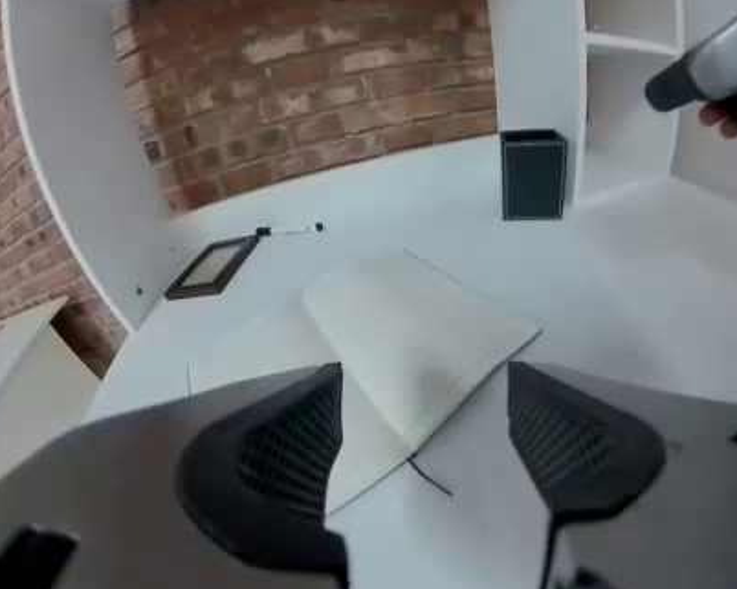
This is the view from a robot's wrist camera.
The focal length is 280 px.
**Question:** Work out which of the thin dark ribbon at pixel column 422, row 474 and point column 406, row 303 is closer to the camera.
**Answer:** the thin dark ribbon at pixel column 422, row 474

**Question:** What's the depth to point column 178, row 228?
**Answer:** 520 mm

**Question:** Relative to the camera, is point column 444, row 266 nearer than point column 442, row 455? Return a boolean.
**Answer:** false

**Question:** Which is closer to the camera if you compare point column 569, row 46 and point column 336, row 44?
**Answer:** point column 569, row 46

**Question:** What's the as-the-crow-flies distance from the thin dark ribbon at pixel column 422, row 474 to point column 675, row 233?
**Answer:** 420 mm

